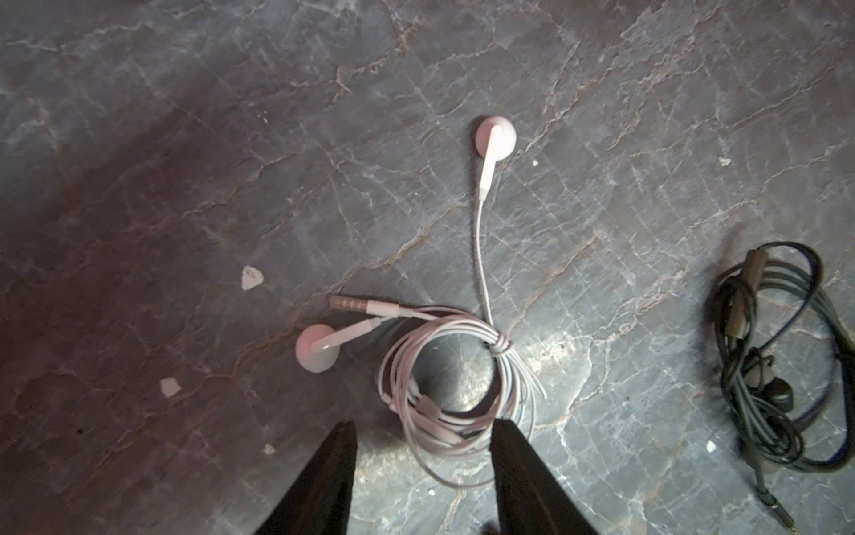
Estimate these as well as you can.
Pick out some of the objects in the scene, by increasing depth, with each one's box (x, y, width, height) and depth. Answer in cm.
- white wired earphones: [296, 116, 250, 373], 12.4 cm
- black wired earphones: [712, 242, 143, 292], 13.3 cm

